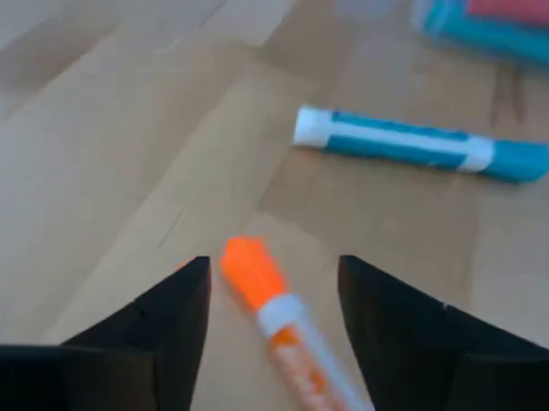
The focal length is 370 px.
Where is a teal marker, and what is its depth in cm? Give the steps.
Position in the image: (421, 142)
Edges: (420, 165), (426, 127)
Apparent span = √((426 − 420)² + (165 − 127)²) = 38 px
Real span ≈ 2.0 cm
Distance = focal length × real span ÷ apparent span = 370 × 2.0 ÷ 38 = 19.5 cm
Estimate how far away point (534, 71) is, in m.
0.28
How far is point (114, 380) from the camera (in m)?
0.04
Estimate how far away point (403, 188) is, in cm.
20.8
